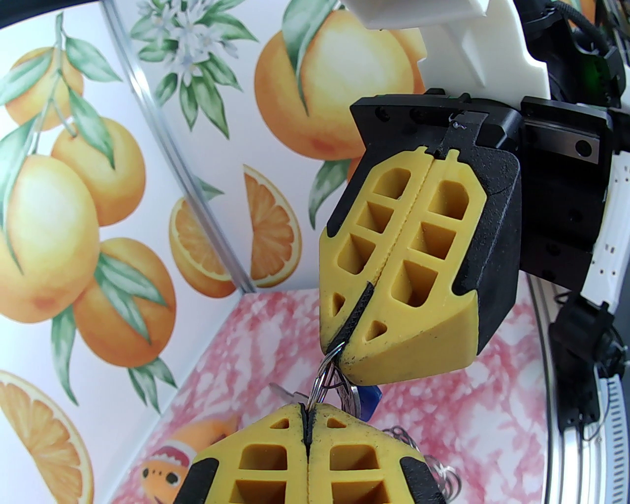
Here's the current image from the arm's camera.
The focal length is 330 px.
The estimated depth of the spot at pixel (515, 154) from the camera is 8.2 cm.
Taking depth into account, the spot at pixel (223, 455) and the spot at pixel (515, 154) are 11.2 cm apart.
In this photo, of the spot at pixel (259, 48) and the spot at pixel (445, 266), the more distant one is the spot at pixel (259, 48).
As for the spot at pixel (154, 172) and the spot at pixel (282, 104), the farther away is the spot at pixel (154, 172).
